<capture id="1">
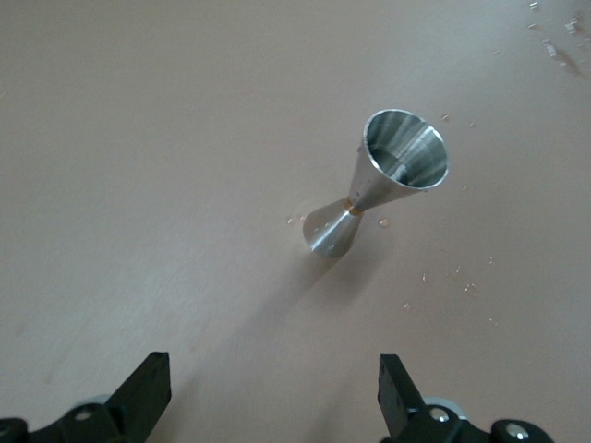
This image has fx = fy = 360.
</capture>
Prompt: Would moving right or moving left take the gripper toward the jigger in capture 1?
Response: Right.

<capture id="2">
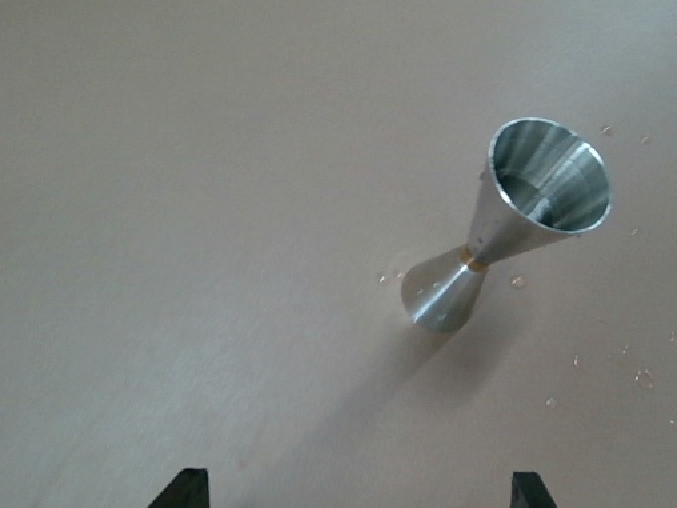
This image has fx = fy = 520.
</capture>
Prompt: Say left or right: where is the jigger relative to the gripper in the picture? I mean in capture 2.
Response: Right.

